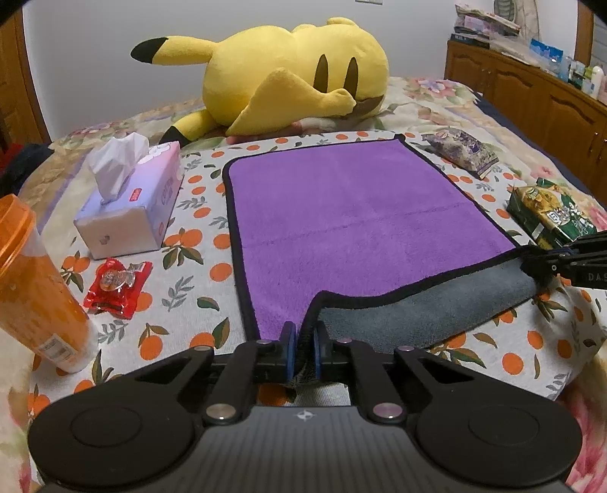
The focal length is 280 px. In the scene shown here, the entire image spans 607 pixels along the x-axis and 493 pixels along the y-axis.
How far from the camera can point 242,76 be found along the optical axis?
39.9cm

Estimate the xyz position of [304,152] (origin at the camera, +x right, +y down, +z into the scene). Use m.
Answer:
(-0.002, -0.160, 0.387)

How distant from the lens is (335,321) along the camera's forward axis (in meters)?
0.168

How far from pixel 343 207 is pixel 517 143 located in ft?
2.114

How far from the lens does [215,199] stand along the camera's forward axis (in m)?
0.315

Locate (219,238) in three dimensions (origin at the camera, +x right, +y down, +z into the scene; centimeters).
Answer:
(-8.5, -2.3, 26.5)

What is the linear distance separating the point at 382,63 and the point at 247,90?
27.7cm

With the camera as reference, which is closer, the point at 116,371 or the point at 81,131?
the point at 116,371

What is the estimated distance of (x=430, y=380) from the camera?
0.229 ft

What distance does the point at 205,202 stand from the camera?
0.312 meters

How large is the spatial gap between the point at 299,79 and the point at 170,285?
36.0 centimetres

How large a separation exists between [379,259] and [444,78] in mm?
1940

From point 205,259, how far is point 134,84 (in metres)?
1.513

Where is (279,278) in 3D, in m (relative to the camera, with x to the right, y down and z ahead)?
(-0.022, 0.013, 0.227)

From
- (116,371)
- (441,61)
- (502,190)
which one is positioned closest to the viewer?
(116,371)

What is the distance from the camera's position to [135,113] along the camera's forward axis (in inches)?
47.20

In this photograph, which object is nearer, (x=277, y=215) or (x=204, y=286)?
(x=204, y=286)

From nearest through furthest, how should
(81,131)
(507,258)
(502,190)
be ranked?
(507,258), (502,190), (81,131)

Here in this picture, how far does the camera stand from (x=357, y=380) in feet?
0.245

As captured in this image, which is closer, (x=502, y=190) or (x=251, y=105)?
(x=502, y=190)

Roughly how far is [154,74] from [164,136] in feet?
3.619

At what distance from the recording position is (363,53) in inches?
16.80

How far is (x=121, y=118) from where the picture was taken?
46.60 inches
